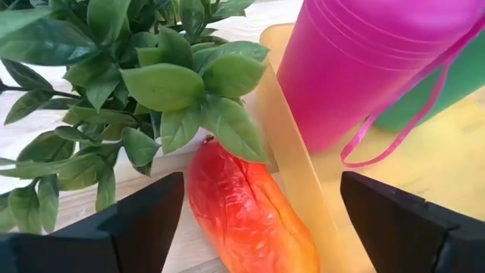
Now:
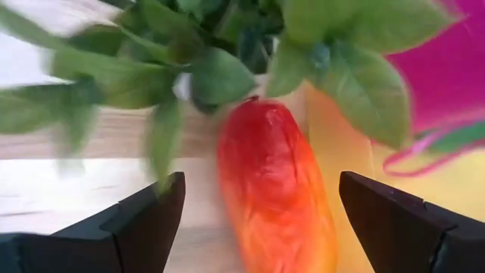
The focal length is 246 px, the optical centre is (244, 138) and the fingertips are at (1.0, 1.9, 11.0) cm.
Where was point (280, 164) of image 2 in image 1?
[238, 189]
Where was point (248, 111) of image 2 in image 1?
[205, 152]
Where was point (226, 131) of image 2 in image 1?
[190, 175]
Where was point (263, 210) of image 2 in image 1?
[233, 233]
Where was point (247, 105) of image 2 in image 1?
[204, 146]
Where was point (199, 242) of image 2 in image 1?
out of view
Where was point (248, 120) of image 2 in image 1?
[206, 160]
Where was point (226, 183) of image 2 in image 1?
[198, 219]
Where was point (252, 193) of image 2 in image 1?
[220, 221]
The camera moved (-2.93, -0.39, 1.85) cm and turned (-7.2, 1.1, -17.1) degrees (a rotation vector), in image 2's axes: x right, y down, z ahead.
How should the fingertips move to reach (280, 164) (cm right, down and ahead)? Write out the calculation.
Same point in image 1: (238, 189)
Lens distortion: small
Without the rotation = (238, 189) rotated by (7.2, -1.1, 17.1) degrees = (224, 153)
Parallax in x = 224 - 280 = -56 px
Pixels from centre = 224 - 244 = -20 px
Depth = (focal length × move right - pixels from centre × move ahead) / parallax = (246 × (-2.93) - (-20) × 1.85) / (-56) = (-720.78 - (-37)) / (-56) = -683.78 / (-56) = 12.2 cm
Right of the camera = (x - centre x) × depth / focal length = (280 - 244) × 12.2 / 246 = 1.8 cm
Down from the camera = (y - centre y) × depth / focal length = (164 - 138) × 12.2 / 246 = 1.3 cm
Offset = (right, down, depth) - fingertips = (1.8, 1.3, 12.2) - (1.0, 1.9, 11.0) = (0.8, -0.6, 1.2) cm
If I closed now, would that point be between the fingertips? maybe
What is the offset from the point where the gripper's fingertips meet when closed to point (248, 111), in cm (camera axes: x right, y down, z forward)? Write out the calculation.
Same point in image 1: (205, 152)
Lens distortion: small
Without the rotation = (205, 152) rotated by (7.2, -1.1, 17.1) degrees = (202, 109)
Parallax in x = 202 - 248 = -46 px
Pixels from centre = 202 - 244 = -42 px
Depth = (focal length × move right - pixels from centre × move ahead) / parallax = (246 × (-2.93) - (-42) × 1.85) / (-46) = (-720.78 - (-77.7)) / (-46) = -643.08 / (-46) = 14.0 cm
Right of the camera = (x - centre x) × depth / focal length = (248 - 244) × 14.0 / 246 = 0.2 cm
Down from the camera = (y - centre y) × depth / focal length = (111 - 138) × 14.0 / 246 = -1.5 cm
Offset = (right, down, depth) - fingertips = (0.2, -1.5, 14.0) - (1.0, 1.9, 11.0) = (-0.8, -3.4, 3.0) cm
If I closed now, would that point be between the fingertips? no
